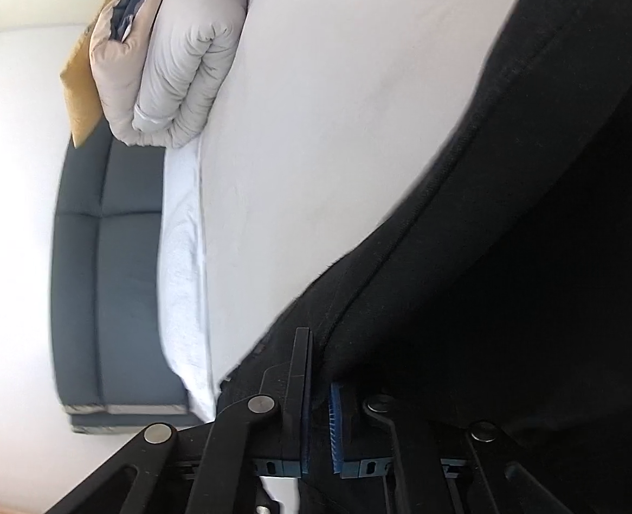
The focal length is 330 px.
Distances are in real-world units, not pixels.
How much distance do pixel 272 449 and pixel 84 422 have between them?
5.817 feet

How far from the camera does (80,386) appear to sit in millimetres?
1261

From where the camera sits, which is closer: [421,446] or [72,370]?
[421,446]

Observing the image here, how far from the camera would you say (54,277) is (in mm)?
1360

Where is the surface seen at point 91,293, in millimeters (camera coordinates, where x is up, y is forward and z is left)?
(-188, 1413, 1139)

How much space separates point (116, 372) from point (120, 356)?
0.083 m

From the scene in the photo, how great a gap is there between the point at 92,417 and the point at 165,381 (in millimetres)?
456

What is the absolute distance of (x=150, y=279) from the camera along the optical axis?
1.537 m

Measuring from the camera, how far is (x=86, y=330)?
135.6cm

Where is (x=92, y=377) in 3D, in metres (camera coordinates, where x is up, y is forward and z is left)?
(-0.589, 1.300, 1.100)

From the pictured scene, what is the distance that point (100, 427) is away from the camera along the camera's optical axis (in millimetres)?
1222

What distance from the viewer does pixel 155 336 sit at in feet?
4.787

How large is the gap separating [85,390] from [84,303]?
437mm

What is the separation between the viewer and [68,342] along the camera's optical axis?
1.300 meters

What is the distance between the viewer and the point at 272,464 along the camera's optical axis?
0.067 meters

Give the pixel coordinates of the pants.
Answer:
[571,281]

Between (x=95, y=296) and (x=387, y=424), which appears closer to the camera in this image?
(x=387, y=424)
